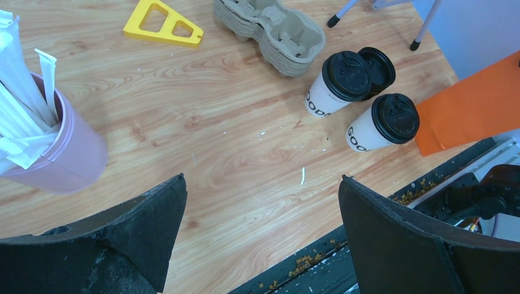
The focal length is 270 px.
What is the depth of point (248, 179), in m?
0.455
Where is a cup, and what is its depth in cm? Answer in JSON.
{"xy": [385, 127], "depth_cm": 42.8}
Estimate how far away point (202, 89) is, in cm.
47.8
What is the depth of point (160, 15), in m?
0.493
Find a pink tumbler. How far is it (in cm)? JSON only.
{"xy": [67, 168], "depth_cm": 29.8}
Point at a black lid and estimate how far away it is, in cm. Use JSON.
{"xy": [394, 110], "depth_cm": 43.6}
